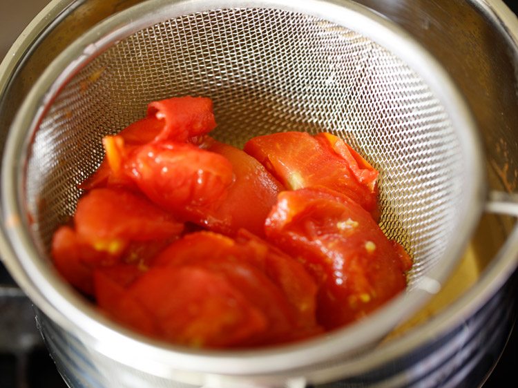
Seen from the camera, the cooked tomato piece at column 339, row 252 lies at a depth of 0.343 metres.
